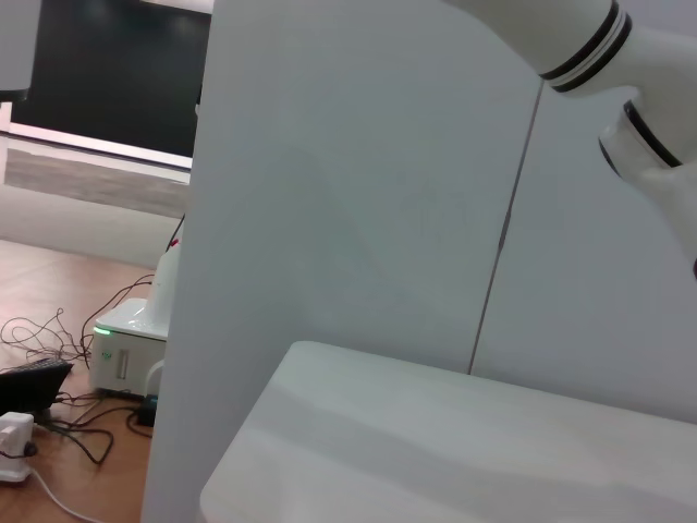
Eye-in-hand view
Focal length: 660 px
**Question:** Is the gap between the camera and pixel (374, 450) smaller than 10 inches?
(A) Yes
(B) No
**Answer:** (B) No

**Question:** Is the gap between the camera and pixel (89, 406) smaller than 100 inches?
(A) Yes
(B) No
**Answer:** (A) Yes

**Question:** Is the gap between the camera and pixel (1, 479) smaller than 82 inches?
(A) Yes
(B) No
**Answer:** (A) Yes

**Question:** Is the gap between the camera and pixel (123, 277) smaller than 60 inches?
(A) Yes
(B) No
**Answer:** (B) No

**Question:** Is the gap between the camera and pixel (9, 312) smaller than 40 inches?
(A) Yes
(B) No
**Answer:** (B) No

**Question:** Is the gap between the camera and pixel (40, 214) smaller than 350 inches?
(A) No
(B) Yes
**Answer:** (B) Yes

